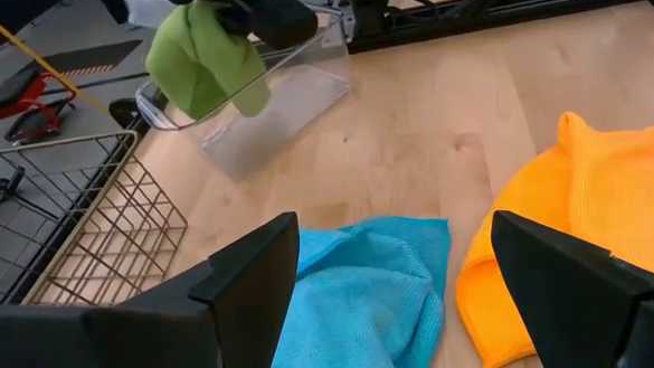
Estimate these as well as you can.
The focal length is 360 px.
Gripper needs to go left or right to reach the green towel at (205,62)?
Left, judging by the image.
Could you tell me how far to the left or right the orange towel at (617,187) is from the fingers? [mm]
172 millimeters to the right, approximately.
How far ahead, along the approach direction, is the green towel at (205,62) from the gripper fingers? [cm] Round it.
The green towel at (205,62) is 28 centimeters ahead.
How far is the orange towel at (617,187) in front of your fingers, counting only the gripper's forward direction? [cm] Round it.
Approx. 14 centimeters.
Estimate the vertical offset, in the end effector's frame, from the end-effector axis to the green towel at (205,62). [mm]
Move 34 millimeters up.
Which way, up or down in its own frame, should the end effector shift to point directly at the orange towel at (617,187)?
Move down.
